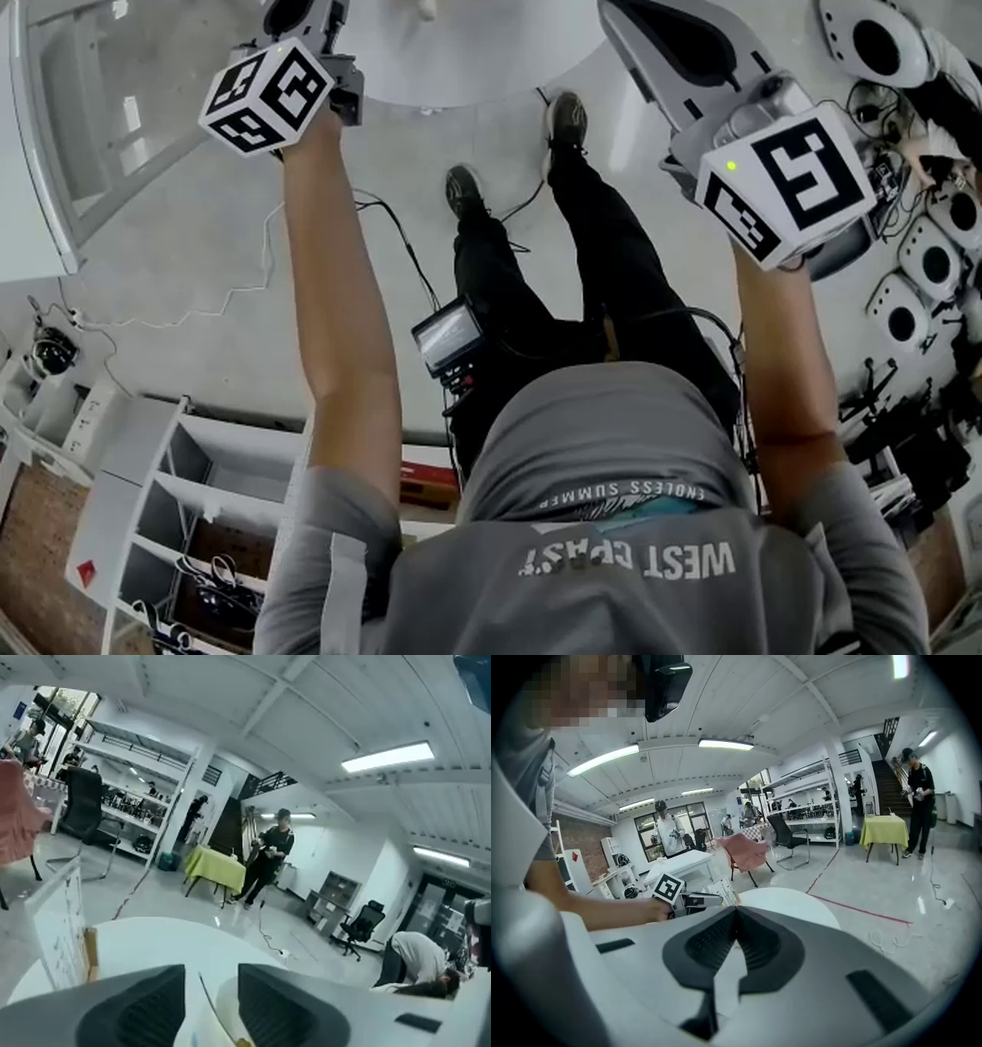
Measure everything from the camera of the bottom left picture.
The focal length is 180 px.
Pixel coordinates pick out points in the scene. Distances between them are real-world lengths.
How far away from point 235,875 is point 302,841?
3.611 meters

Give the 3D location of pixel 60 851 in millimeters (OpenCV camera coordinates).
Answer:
(-2078, -60, 1505)

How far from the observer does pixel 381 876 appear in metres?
3.483

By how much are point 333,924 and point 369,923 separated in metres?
0.679

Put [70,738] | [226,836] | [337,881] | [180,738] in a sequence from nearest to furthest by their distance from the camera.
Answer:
[70,738] < [337,881] < [226,836] < [180,738]

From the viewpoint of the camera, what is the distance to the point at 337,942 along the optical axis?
3375mm

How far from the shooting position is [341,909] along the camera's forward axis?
340.0 cm

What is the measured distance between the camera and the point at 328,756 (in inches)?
113.56

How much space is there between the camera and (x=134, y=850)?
94.48 inches

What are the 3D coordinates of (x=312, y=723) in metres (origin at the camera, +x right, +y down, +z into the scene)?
(0.946, -1.751, 2.339)

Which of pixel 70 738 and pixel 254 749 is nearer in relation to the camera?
pixel 70 738

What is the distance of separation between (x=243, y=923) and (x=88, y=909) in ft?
5.686

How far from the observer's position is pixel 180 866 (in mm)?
3218

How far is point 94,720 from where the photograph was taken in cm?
191.4

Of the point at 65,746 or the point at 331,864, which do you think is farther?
the point at 331,864

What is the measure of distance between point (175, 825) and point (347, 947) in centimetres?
372.8

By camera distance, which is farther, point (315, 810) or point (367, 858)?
point (315, 810)

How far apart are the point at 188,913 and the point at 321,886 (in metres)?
3.433

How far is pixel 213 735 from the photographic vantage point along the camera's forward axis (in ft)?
9.821

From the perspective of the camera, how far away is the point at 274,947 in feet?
6.518

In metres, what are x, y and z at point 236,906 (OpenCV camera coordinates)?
(-0.117, 0.842, 2.745)

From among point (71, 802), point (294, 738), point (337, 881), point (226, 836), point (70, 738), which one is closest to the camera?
point (71, 802)

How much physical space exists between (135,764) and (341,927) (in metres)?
4.376
